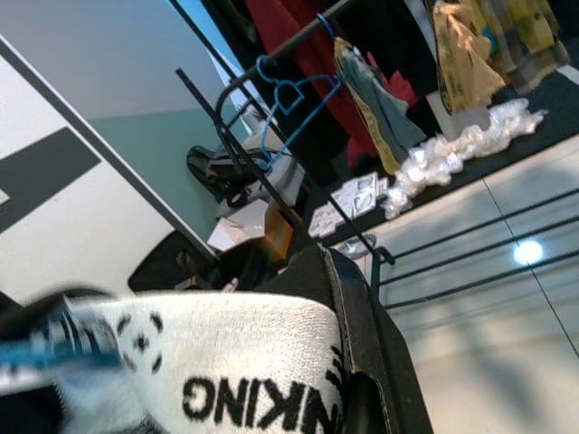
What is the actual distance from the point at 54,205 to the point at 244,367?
1.568 meters

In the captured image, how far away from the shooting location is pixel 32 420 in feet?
0.430

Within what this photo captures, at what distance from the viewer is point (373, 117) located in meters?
0.725

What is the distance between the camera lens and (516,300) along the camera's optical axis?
951 millimetres

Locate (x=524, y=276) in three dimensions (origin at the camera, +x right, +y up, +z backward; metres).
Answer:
(0.637, -0.175, -0.988)

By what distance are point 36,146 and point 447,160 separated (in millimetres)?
1633

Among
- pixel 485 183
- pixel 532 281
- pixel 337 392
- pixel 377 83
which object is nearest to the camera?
pixel 337 392

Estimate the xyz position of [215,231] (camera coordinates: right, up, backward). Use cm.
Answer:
(-39.0, -10.3, -190.1)

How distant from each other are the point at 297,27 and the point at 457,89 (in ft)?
1.244

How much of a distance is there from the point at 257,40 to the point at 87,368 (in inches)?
34.00

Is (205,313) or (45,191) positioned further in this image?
(45,191)

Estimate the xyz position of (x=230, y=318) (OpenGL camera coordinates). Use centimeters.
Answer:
(-1.1, -1.9, -6.5)

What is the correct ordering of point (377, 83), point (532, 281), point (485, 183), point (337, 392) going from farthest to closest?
point (485, 183), point (532, 281), point (377, 83), point (337, 392)

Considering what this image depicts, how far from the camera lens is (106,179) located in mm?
1580

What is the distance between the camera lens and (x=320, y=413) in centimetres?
5.8

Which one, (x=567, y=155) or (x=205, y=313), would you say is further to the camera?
(x=567, y=155)

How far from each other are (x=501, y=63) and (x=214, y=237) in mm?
1490

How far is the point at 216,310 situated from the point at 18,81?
1806 millimetres

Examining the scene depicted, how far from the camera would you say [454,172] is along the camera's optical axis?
58.69 inches

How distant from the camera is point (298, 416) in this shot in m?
0.057

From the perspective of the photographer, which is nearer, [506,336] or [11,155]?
[506,336]

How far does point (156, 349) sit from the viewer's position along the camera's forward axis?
0.070 metres

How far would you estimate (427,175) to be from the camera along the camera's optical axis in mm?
1538
